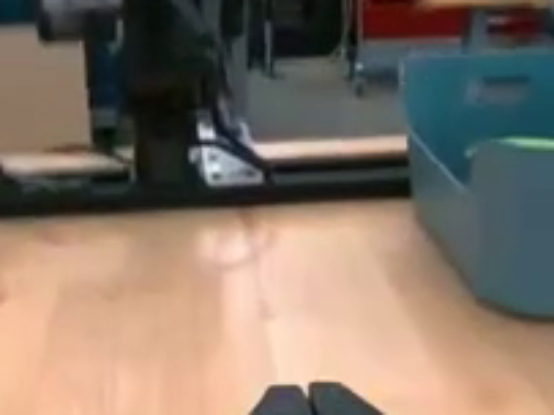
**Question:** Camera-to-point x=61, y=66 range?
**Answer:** ~231.8 cm.

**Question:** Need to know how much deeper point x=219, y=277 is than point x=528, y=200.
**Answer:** ~10.5 cm.

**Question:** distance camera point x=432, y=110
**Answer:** ~74.3 cm.

